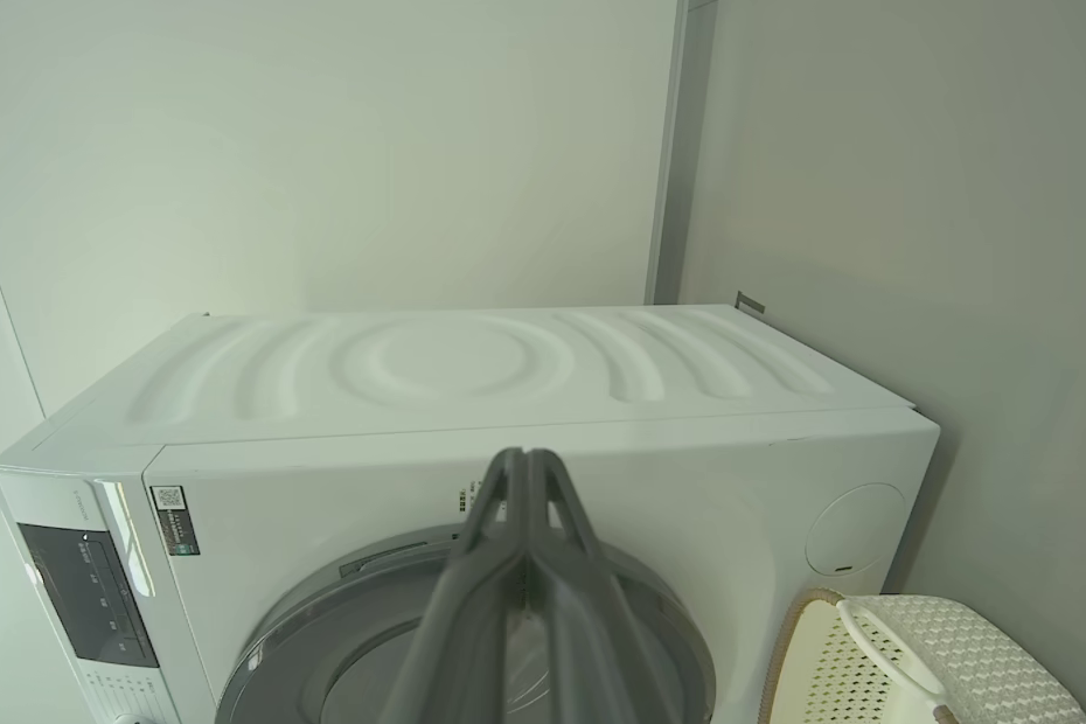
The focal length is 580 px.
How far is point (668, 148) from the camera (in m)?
0.941
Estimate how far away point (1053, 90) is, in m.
0.421
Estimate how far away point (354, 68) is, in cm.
83.0
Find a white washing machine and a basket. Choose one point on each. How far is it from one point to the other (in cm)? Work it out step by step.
White washing machine: pixel (239, 492), depth: about 43.2 cm
Basket: pixel (919, 693), depth: about 41.8 cm
Offset in the image plane: about 53.2 cm
Depth offset = 43.2 - 41.8 = 1.4 cm
Total distance = sqrt(offset in the image plane^2 + depth offset^2) = sqrt(53.2^2 + 1.4^2) = 53.2 cm
